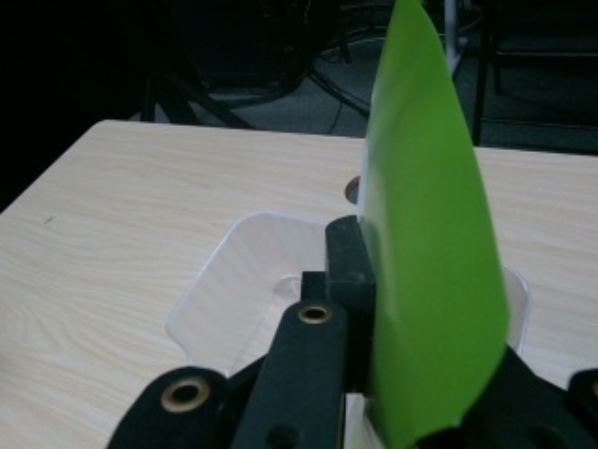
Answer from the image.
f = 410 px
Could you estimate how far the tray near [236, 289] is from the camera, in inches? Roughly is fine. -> 15 in
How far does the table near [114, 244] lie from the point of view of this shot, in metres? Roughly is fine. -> 0.53 m
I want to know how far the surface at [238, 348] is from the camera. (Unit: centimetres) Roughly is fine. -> 38 cm
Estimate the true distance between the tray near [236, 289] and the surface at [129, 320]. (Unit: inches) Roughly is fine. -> 6 in
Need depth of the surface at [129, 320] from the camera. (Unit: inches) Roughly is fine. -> 17 in
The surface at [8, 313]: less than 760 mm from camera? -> Yes
